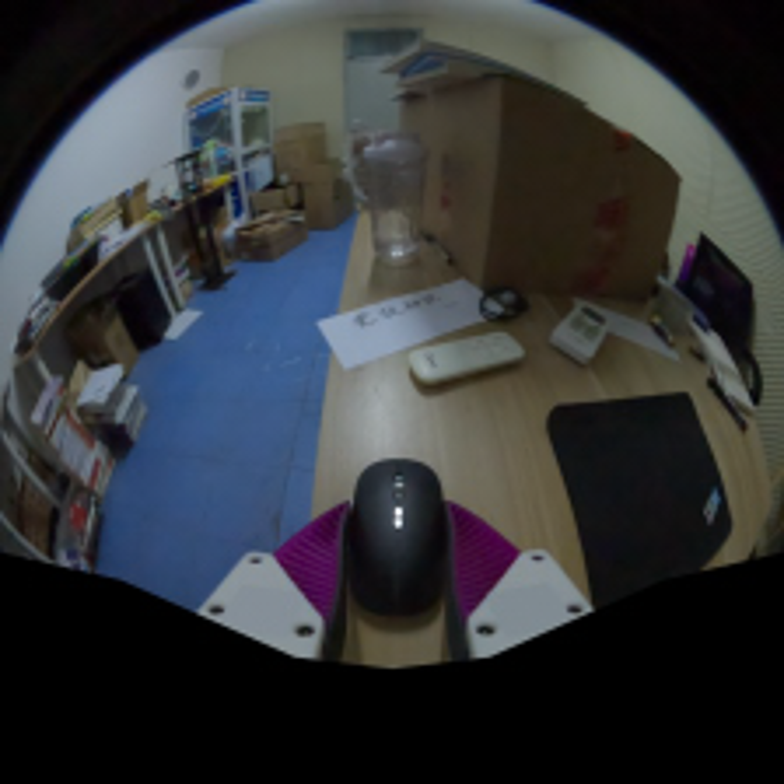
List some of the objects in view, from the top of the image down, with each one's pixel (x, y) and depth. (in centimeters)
large cardboard box: [295, 148], 205.8 cm
clear plastic pitcher: [397, 162], 31.3 cm
large cardboard box: [327, 194], 238.1 cm
large cardboard box: [285, 197], 226.9 cm
large cardboard box: [271, 236], 201.7 cm
white paper sheet: [390, 327], 33.3 cm
white paper sheet: [631, 330], 35.2 cm
white calculator: [582, 330], 31.0 cm
white remote control: [488, 351], 28.6 cm

